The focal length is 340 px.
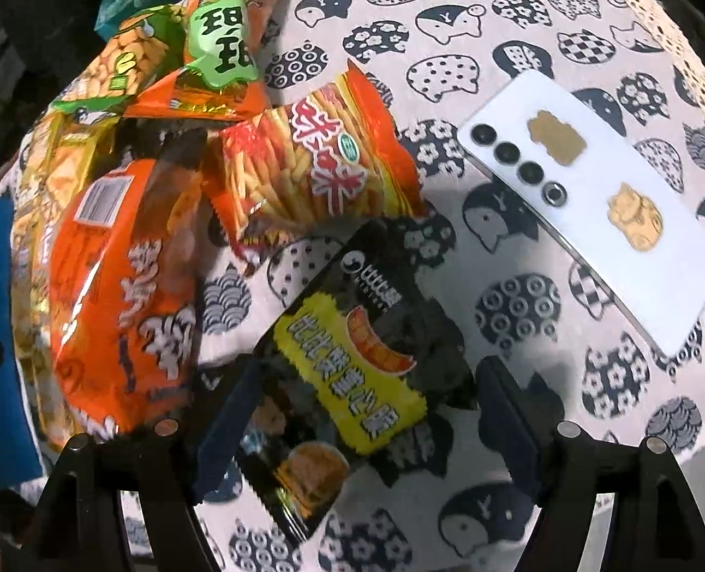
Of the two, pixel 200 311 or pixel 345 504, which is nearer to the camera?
pixel 345 504

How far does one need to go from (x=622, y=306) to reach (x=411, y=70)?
0.553 ft

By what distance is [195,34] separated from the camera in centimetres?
11.7

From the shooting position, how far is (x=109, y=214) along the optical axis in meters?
0.104

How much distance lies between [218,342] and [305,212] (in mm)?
87

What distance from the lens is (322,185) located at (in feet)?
0.403

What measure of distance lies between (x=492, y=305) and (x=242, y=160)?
0.123 meters

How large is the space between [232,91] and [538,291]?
173 millimetres

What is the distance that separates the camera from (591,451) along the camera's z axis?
0.190ft

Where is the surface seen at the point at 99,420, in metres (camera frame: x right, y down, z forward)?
(-0.107, 0.057, 0.104)

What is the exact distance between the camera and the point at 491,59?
0.150m

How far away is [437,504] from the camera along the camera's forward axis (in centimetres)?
11.7

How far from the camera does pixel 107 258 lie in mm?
102

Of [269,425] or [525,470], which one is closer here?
[525,470]

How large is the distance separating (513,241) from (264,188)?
0.367 ft

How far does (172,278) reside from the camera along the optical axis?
0.136 metres

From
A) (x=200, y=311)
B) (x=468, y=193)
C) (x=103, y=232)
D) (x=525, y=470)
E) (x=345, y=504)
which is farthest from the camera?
(x=200, y=311)

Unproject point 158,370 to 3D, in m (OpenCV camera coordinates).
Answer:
(-0.090, 0.039, 0.134)

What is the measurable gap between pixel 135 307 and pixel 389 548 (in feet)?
0.481

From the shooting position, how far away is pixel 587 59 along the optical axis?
0.433ft

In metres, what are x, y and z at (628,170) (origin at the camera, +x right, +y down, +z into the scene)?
(0.140, -0.058, 0.121)

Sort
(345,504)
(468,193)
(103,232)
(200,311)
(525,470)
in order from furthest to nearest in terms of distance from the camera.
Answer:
(200,311) > (468,193) > (345,504) > (103,232) > (525,470)
